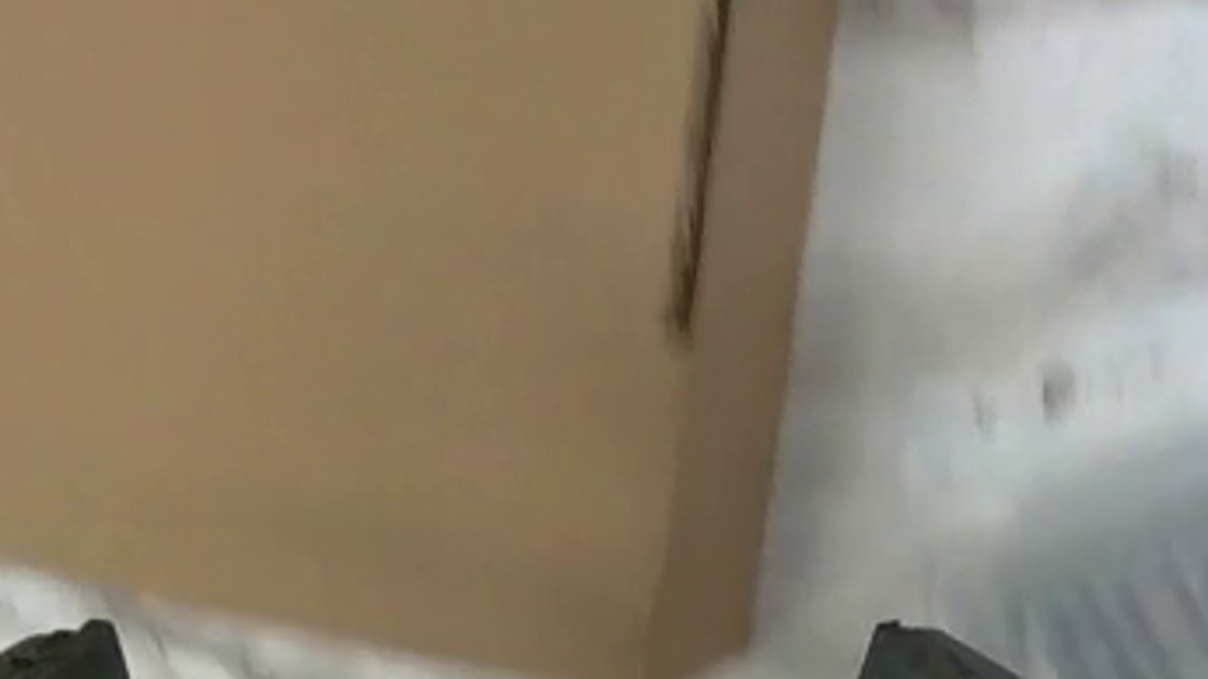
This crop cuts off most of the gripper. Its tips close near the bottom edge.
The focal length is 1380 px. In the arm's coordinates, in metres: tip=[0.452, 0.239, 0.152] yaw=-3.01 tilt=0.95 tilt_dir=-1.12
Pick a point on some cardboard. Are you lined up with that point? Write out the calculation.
Cardboard: pixel (232, 141)
Where the gripper would land, going straight down: (791, 583)
Gap right in the picture: about -0.082 m
Gap up in the picture: about 0.082 m
Picture right, in the arm's axes = (cos(yaw), sin(yaw)) = (cos(-3.01), sin(-3.01)) = (-0.991, -0.131)
Picture up, in the arm's axes = (-sin(yaw), cos(yaw)) = (0.131, -0.991)
Move = gap right * picture right + gap up * picture up = -0.082 * (-0.991, -0.131) + 0.082 * (0.131, -0.991) = (0.092, -0.071) m
Target = tip + move = (0.452, 0.239) + (0.092, -0.071) = (0.544, 0.168) m
Length of the move = sqrt(0.092^2 + (-0.071)^2) = 0.116 m
Lined up (within 0.02 m)? 0.116 >= 0.02, so no
